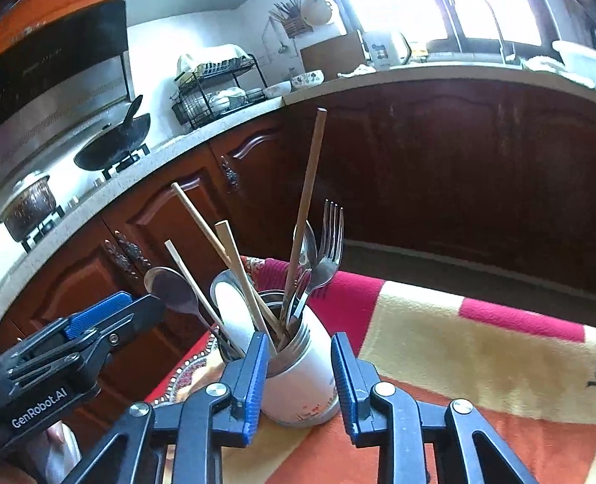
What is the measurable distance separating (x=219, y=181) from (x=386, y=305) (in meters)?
0.71

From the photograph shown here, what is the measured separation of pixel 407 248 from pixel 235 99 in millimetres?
1092

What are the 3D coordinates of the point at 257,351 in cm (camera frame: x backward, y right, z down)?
(-10.0, -1.7, 4.5)

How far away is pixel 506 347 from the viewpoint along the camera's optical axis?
180 mm

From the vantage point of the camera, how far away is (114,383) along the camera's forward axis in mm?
570

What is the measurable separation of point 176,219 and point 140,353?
437 millimetres

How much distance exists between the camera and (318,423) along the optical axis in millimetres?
221

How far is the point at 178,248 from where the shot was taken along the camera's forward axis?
73.7 centimetres

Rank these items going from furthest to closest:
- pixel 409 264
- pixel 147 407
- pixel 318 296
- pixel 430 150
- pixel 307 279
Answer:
pixel 409 264, pixel 430 150, pixel 318 296, pixel 307 279, pixel 147 407

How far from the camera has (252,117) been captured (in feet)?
2.81

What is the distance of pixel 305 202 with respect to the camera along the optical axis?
0.18 m

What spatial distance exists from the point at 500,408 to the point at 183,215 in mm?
834

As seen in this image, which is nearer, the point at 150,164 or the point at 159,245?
the point at 150,164

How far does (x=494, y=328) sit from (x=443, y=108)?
702 mm

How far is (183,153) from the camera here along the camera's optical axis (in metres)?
0.70

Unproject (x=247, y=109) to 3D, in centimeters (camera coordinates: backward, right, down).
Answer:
(-83.1, -17.6, -47.7)

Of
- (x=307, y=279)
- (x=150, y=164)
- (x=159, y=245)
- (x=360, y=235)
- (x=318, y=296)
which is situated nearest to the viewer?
(x=307, y=279)

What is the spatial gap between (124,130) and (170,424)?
0.89 metres

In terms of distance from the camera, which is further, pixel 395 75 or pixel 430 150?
pixel 430 150

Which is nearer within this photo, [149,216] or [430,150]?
[149,216]

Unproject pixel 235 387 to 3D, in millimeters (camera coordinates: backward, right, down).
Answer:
(-76, -21, 49)

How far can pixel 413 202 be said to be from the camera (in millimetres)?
909

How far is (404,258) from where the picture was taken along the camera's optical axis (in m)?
1.09
